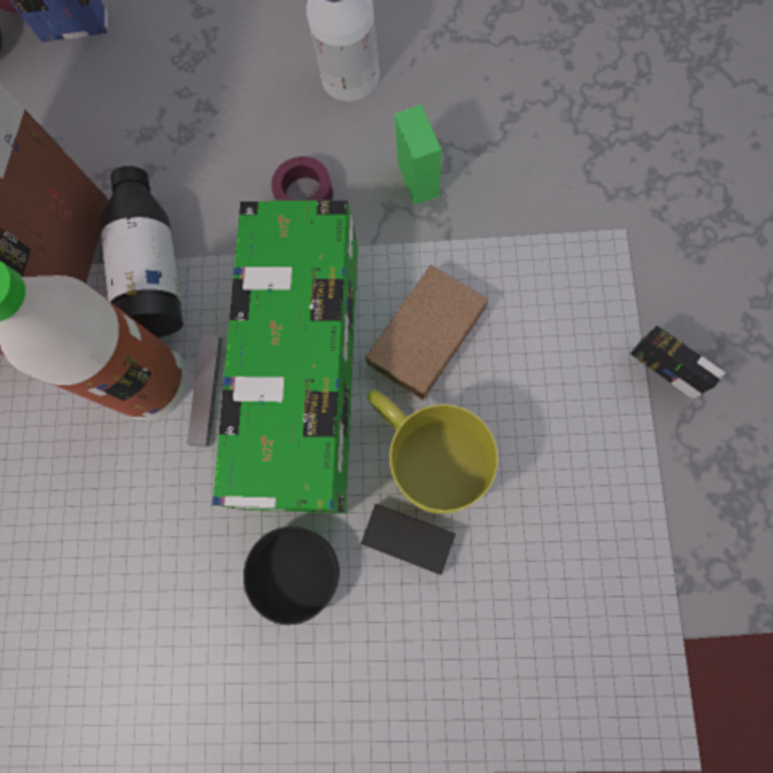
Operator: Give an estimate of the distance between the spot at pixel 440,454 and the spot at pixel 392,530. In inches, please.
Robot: 2.7
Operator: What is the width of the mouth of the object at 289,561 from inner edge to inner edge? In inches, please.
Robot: 2.5
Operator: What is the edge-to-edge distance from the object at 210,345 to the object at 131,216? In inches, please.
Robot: 0.6
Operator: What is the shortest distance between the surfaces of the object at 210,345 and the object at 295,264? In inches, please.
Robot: 1.2
